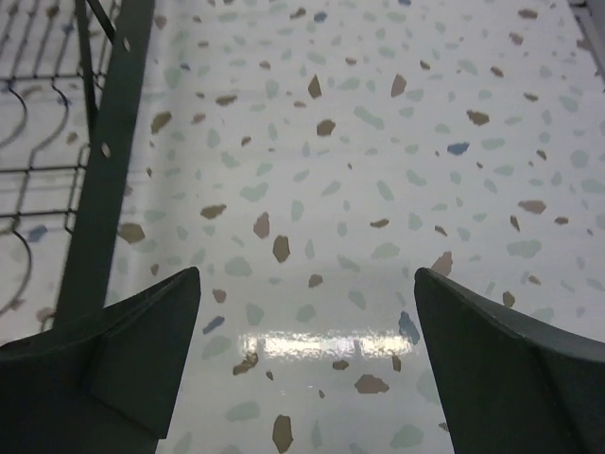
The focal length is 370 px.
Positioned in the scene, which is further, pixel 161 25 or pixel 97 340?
pixel 161 25

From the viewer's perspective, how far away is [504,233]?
275 mm

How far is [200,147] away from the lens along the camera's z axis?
30.5 cm

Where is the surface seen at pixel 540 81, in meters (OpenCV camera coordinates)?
(0.209, -0.137, 0.334)

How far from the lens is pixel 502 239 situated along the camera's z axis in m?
0.27

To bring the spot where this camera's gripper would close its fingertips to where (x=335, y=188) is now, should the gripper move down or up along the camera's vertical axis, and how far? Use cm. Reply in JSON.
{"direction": "up", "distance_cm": 5.2}

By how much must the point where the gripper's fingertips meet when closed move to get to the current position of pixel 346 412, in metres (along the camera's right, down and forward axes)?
(0.024, 0.093, 0.078)

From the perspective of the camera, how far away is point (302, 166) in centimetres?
29.7

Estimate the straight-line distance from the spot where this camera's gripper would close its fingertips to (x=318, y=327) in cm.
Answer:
10.9

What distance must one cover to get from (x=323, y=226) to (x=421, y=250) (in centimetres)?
7.3

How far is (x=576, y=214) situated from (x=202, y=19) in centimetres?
37.6

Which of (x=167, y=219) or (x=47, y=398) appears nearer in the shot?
(x=47, y=398)

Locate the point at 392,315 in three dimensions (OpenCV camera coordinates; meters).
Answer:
(0.056, 0.056, 0.251)

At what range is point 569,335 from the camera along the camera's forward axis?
0.269 feet

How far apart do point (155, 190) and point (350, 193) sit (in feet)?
0.50

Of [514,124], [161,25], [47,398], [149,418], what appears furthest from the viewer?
[161,25]

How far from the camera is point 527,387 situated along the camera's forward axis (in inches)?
2.86

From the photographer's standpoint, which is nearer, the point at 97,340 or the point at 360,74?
the point at 97,340

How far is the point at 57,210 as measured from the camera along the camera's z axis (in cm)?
27.8

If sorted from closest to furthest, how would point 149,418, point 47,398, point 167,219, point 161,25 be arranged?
1. point 47,398
2. point 149,418
3. point 167,219
4. point 161,25

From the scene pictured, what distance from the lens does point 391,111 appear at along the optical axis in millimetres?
320

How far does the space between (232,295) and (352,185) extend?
12.3cm

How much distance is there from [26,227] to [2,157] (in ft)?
0.24

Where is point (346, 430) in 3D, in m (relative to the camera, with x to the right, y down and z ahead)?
(0.022, 0.120, 0.224)

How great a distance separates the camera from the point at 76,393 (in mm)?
70

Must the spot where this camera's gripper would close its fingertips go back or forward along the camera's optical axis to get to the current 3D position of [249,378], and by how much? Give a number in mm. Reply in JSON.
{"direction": "forward", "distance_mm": 86}

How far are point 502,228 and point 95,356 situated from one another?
27.6 centimetres
